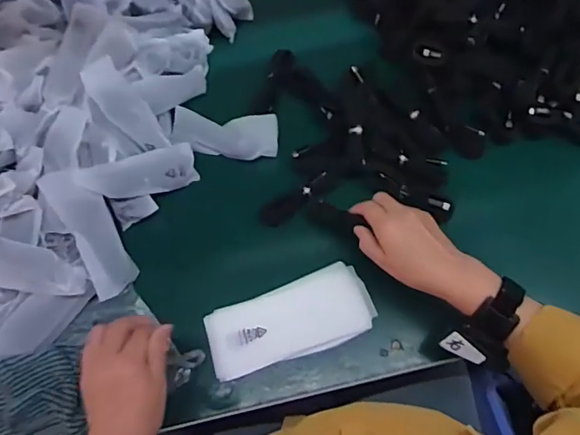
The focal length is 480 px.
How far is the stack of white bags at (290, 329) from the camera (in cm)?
54.4
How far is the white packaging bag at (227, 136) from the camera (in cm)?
63.6
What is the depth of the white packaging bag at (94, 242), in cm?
56.2
